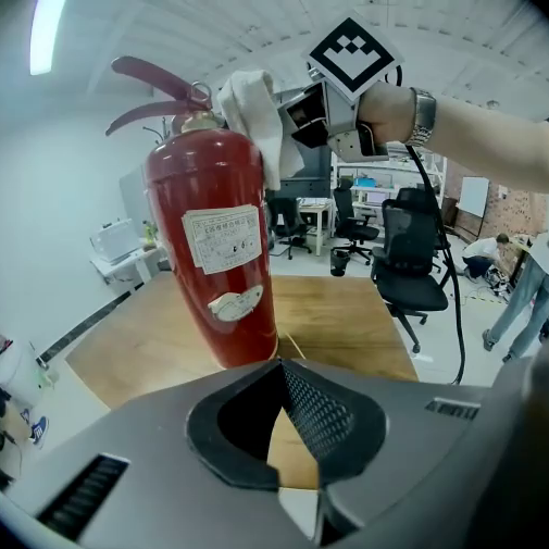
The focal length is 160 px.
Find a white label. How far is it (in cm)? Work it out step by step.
Pixel: (223, 236)
Edges: (189, 243), (260, 236)
Size in pixels = √((260 - 189)² + (243 - 236)²) = 71 px
True size ≈ 6.9 cm
Distance from the camera = focal length · true size / size in pixels = 160 · 6.9 / 71 = 15.5 cm
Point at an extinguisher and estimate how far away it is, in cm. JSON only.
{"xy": [203, 176], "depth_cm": 11.5}
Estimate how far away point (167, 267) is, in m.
1.47
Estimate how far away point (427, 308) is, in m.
0.82
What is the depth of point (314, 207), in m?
2.21
